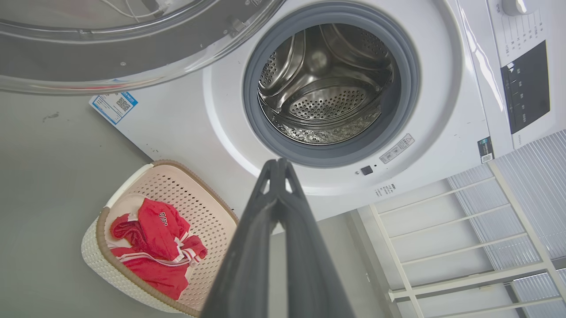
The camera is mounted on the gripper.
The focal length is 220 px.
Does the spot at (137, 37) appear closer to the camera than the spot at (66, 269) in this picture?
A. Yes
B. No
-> A
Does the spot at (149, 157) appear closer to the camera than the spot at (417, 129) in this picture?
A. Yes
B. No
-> B
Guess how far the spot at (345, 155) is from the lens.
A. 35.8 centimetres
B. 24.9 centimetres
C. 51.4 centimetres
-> C
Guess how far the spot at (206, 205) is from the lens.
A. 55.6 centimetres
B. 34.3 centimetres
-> A
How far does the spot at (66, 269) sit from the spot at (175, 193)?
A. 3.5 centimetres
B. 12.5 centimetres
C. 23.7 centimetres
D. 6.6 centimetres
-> C
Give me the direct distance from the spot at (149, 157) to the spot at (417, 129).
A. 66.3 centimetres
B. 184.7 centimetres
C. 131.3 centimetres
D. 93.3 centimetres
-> A
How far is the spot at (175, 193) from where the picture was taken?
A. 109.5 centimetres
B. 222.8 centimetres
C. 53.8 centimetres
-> C
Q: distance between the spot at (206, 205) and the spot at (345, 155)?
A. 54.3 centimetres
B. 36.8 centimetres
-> B
